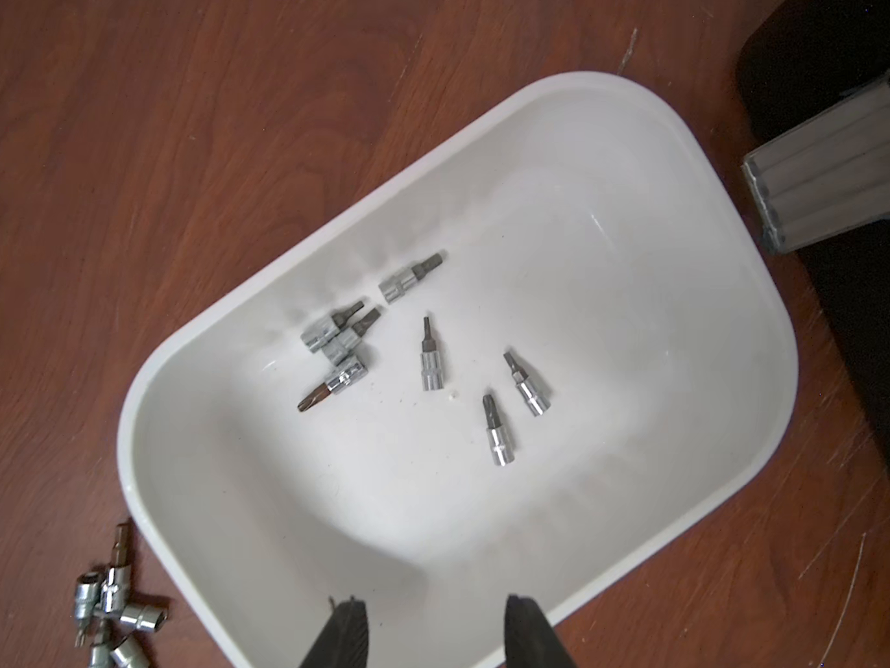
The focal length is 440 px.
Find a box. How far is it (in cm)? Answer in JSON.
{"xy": [128, 428], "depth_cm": 16.1}
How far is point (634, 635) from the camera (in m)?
0.244
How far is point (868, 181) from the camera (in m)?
0.168
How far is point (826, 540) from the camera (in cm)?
24.7
